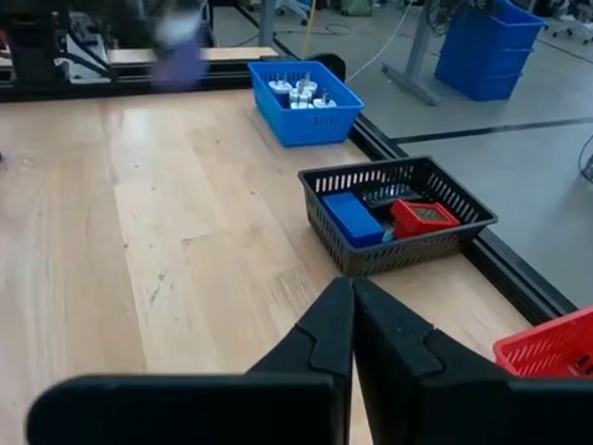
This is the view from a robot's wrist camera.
| lens-to-blue block seen at x=351, y=216 distance | 0.370m |
| greater camera distance (pixel x=240, y=97, the red block seen at x=425, y=216) | pixel x=240, y=97 |
| distance camera to pixel x=512, y=330 | 0.331m |
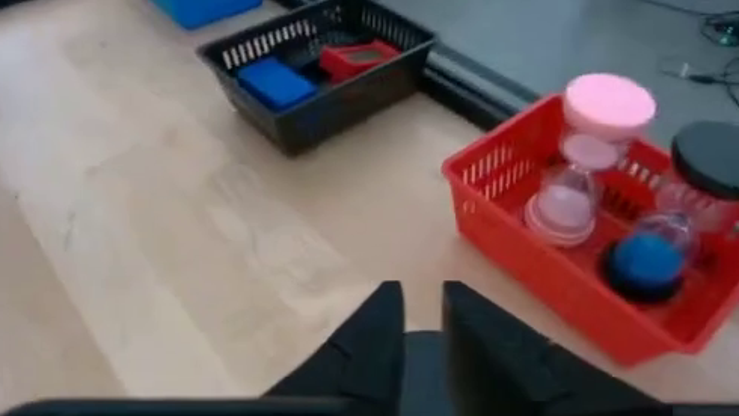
| lens-to-red tray seen at x=551, y=282 distance | 0.264m |
| greater camera distance (pixel x=106, y=56, pixel x=736, y=79) | pixel x=736, y=79 |
| distance camera to pixel x=291, y=94 | 0.370m |
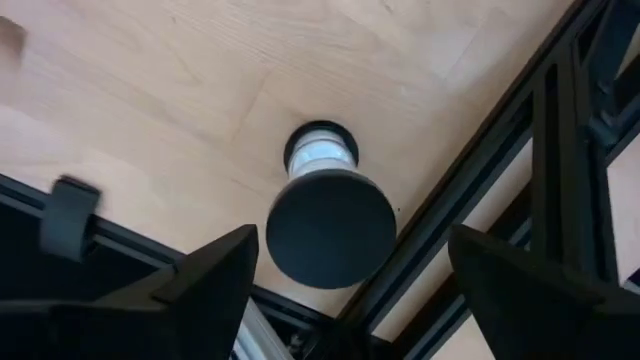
| lens-to-pixel x=127, y=119 distance | 0.201m |
| greater camera distance (the black-capped hourglass seen at x=328, y=225, pixel x=372, y=19) | pixel x=372, y=19 |
| distance camera to pixel x=290, y=212 | 0.129m |
